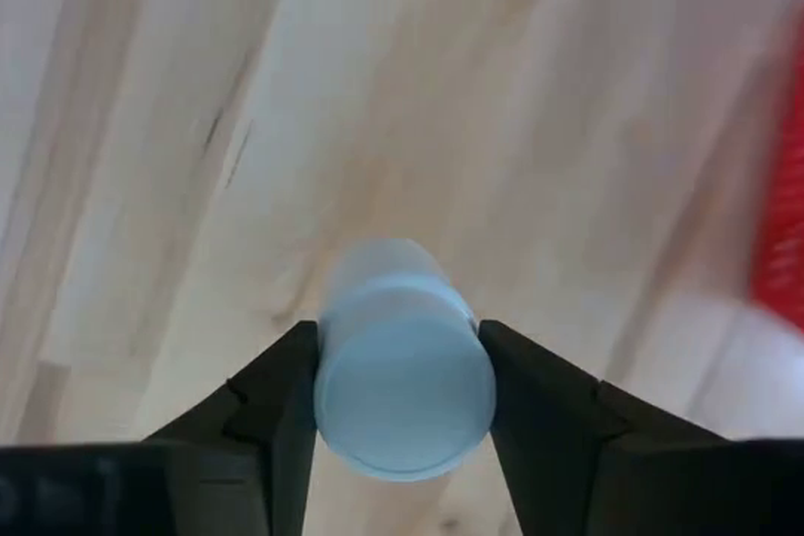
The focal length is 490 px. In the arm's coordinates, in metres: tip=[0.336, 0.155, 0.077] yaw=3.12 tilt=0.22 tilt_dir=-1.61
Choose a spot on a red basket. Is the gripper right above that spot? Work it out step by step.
Red basket: at (798, 277)
Where the gripper would land: (411, 347)
Offset right in the image ≈ 0.147 m
Offset up in the image ≈ 0.005 m
Image right, in the arm's axes = (cos(yaw), sin(yaw)) = (cos(3.12), sin(3.12)) = (-1.000, 0.022)
Image up, in the arm's axes = (-sin(yaw), cos(yaw)) = (-0.022, -1.000)
Move = offset right * image right + offset up * image up = 0.147 * (-1.000, 0.022) + 0.005 * (-0.022, -1.000) = (-0.147, -0.002) m
Goal = tip + move = (0.336, 0.155) + (-0.147, -0.002) = (0.189, 0.153) m
Distance to move = sqrt((-0.147)^2 + (-0.002)^2) = 0.147 m
Lined up (within 0.02 m)? 0.147 >= 0.02, so no
